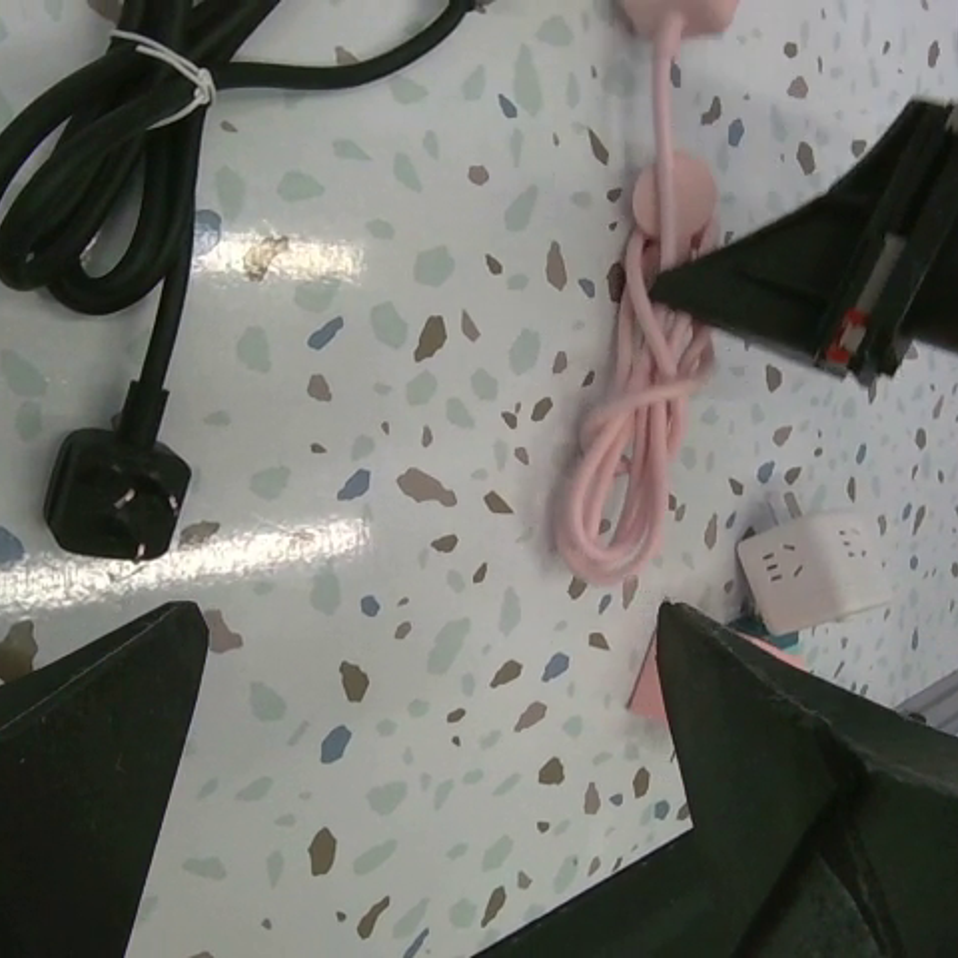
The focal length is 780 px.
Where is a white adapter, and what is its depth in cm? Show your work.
Position in the image: (817, 565)
Endpoints: (751, 591), (883, 547)
Size in the image = √((883 - 751)² + (591 - 547)²) = 139 px
True size ≈ 7.9 cm
Depth = focal length · true size / size in the image = 780 · 7.9 / 139 = 44.3 cm
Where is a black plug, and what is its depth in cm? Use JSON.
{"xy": [114, 491], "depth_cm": 22.0}
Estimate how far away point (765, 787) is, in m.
0.096
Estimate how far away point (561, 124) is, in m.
0.332
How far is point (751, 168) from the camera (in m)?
0.419
